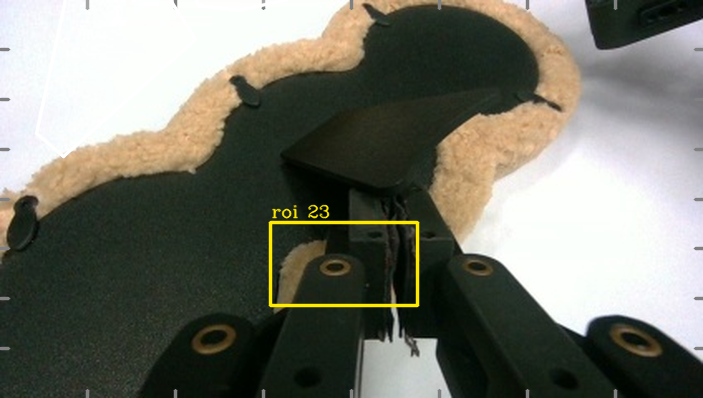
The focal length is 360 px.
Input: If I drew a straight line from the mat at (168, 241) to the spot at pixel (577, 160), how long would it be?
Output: About 0.193 metres.
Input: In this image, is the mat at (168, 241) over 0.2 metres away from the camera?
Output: No.
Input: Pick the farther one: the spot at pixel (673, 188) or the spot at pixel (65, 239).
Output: The spot at pixel (673, 188).
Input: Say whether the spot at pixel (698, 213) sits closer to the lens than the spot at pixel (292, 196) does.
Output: No.
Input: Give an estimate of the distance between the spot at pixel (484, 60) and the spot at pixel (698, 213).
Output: About 0.127 metres.
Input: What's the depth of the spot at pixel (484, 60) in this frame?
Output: About 0.183 metres.
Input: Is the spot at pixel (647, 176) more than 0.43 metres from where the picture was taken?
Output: No.
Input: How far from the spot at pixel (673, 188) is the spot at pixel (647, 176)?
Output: About 0.013 metres.
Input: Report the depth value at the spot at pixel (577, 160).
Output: About 0.186 metres.
